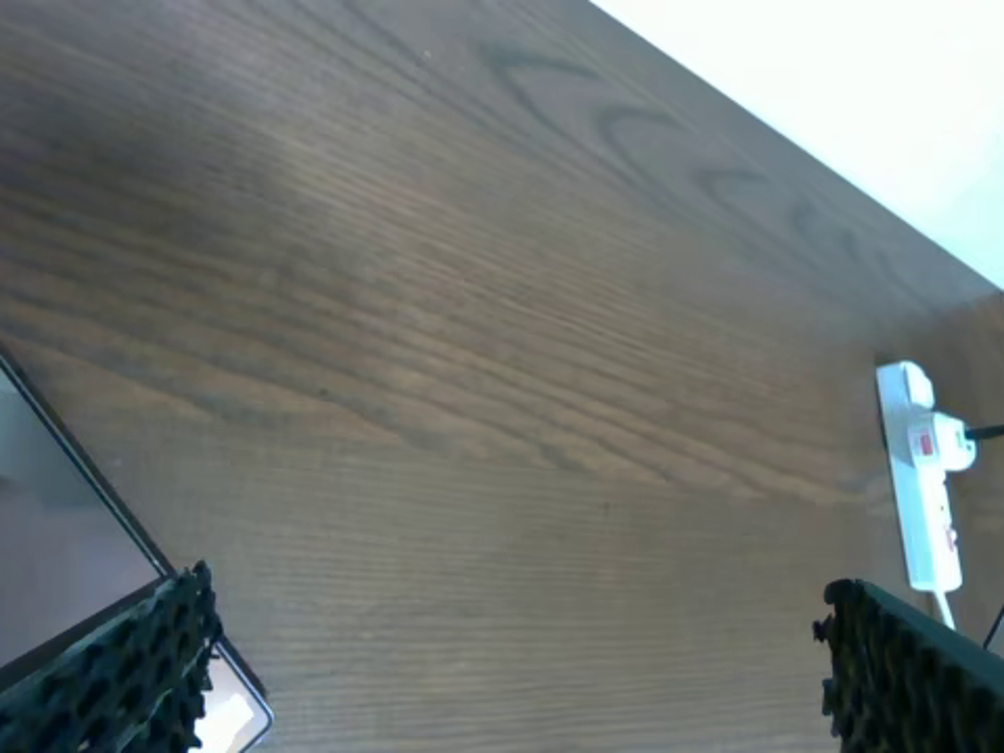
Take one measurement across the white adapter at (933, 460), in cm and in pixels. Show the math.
Physical size ~ 19.9 cm
Edges: (918, 368), (954, 588)
Apparent size = sqrt((954 - 918)**2 + (588 - 368)**2) = 223 px
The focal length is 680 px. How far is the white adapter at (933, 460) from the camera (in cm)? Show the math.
Depth = focal length * physical size / apparent size = 680 * 19.9 / 223 = 60.7 cm
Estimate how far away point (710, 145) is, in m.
0.555
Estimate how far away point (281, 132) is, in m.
0.312
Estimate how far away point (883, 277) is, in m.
0.721
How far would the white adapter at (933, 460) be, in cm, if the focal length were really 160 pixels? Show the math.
Depth = focal length * physical size / apparent size = 160 * 19.9 / 223 = 14.3 cm
